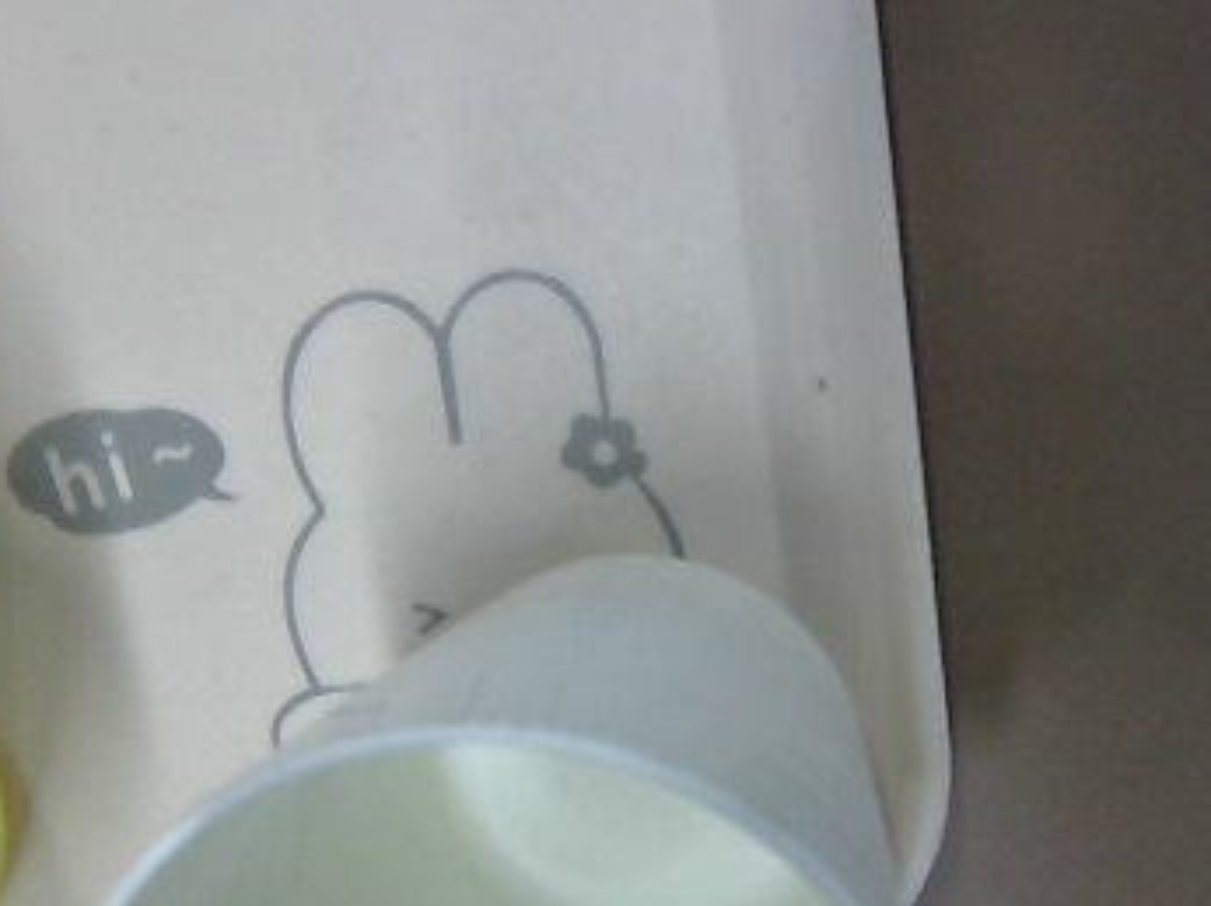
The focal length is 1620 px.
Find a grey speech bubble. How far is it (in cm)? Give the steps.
Pixel: (96, 473)
Edges: (8, 472), (218, 472)
Size in the image = 218 - 8 = 210 px
Real size ≈ 2.7 cm
Depth = focal length * real size / size in the image = 1620 * 2.7 / 210 = 20.8 cm
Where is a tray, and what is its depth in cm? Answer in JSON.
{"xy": [281, 187], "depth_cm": 20.5}
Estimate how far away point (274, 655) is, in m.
0.216
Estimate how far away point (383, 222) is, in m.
0.206
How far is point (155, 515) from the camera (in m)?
0.212
